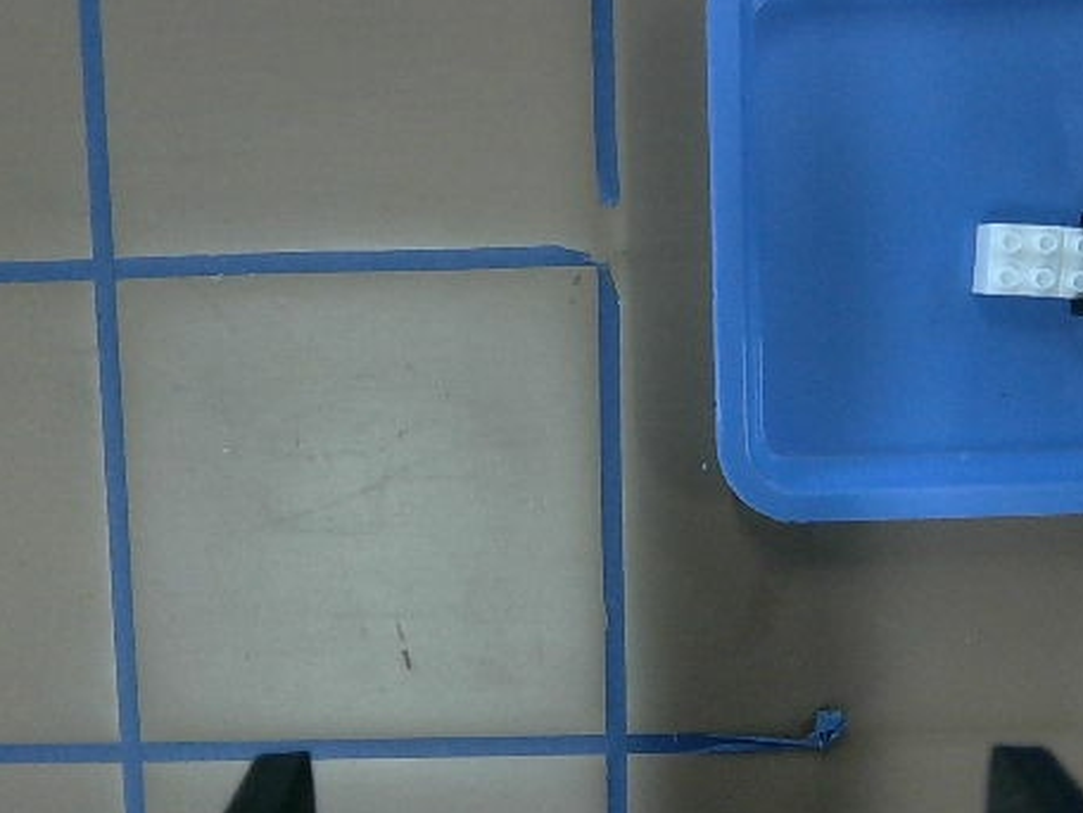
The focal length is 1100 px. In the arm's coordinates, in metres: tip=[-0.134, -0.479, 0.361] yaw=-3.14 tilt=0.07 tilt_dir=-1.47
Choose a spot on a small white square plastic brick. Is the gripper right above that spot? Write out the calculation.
Small white square plastic brick: at (1027, 260)
Spot straight below the gripper: (609, 451)
Offset right in the image ~ 0.190 m
Offset up in the image ~ 0.087 m
Image right, in the arm's axes = (cos(yaw), sin(yaw)) = (cos(-3.14), sin(-3.14)) = (-1.000, -0.002)
Image up, in the arm's axes = (-sin(yaw), cos(yaw)) = (0.002, -1.000)
Move = offset right * image right + offset up * image up = 0.190 * (-1.000, -0.002) + 0.087 * (0.002, -1.000) = (-0.190, -0.087) m
Goal = tip + move = (-0.134, -0.479) + (-0.190, -0.087) = (-0.324, -0.566) m
Length of the move = sqrt((-0.190)**2 + (-0.087)**2) = 0.209 m
Lined up (within 0.02 m)? 0.209 >= 0.02, so no
